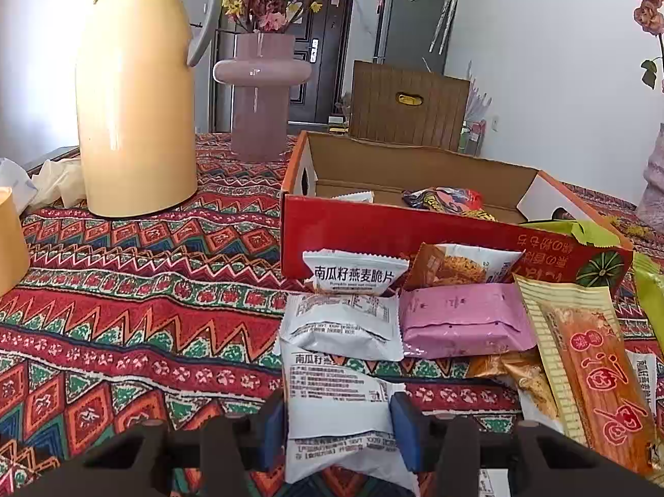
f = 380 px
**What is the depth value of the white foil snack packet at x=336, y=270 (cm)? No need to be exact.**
Around 23 cm

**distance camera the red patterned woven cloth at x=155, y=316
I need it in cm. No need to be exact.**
Around 23 cm

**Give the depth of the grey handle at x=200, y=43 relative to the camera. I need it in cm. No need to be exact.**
Around 29 cm

